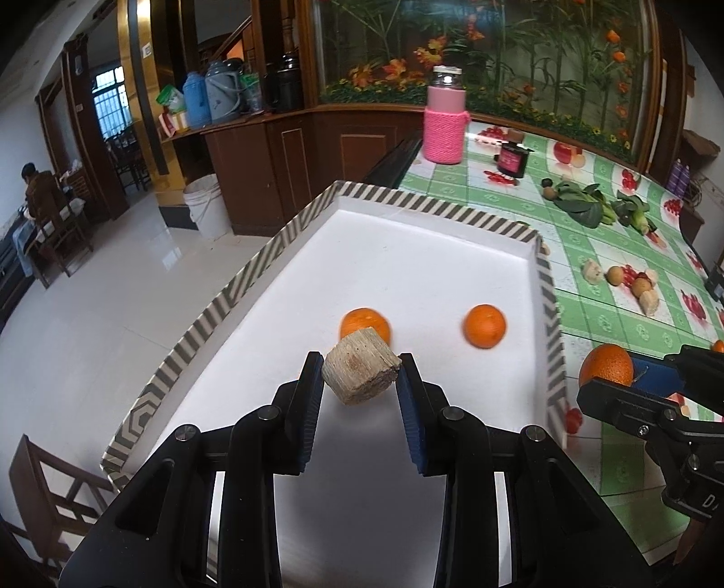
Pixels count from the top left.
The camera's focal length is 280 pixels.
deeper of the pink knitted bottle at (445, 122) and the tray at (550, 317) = The pink knitted bottle
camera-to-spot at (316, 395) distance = 10.0 cm
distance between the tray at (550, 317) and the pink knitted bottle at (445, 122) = 38.5 cm
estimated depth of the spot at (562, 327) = 20.1 cm
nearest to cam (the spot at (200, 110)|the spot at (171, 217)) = The spot at (200, 110)
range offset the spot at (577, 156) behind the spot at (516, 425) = 30.0 cm
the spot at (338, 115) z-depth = 115.3 cm
